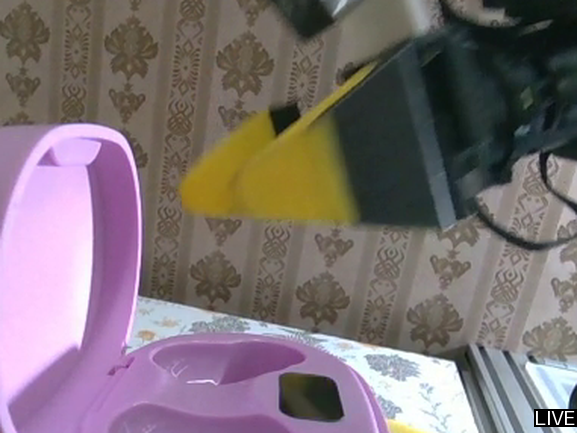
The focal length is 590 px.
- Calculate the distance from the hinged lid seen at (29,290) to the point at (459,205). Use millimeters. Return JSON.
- {"value_mm": 158}
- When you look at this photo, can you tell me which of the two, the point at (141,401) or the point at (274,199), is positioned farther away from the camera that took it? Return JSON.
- {"value": "point at (274,199)"}
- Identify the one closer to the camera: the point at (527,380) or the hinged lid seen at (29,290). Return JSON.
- {"value": "hinged lid seen at (29,290)"}
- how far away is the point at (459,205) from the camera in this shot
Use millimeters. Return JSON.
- {"value_mm": 205}
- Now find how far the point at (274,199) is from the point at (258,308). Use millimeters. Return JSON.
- {"value_mm": 594}
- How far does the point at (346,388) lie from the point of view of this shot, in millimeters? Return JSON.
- {"value_mm": 84}
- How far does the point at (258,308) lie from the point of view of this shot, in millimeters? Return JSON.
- {"value_mm": 771}
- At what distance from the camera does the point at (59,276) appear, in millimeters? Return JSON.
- {"value_mm": 87}
